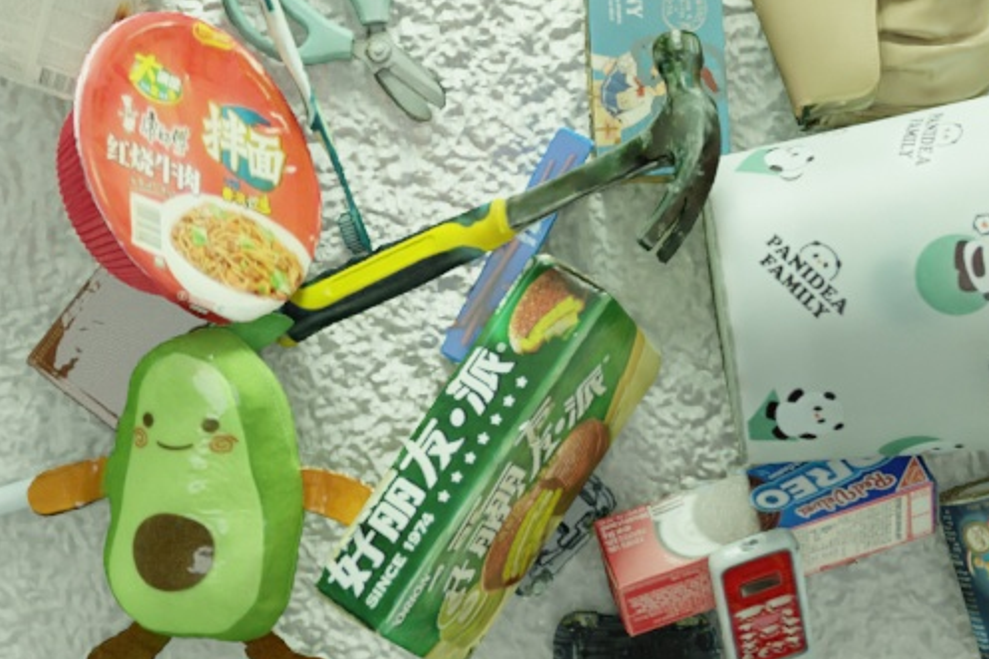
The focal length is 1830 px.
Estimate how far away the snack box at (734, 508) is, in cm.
113.0
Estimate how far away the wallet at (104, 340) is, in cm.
115.2
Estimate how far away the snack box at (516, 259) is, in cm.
113.1
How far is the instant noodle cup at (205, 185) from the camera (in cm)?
110.0
